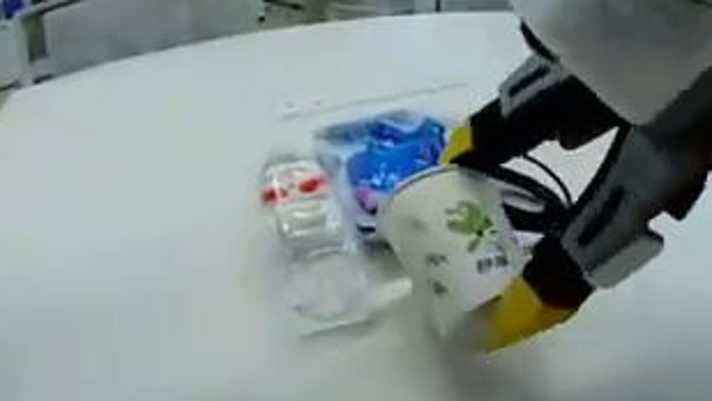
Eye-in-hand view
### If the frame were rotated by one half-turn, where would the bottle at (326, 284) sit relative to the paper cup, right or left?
right

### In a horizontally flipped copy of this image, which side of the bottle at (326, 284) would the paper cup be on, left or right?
left

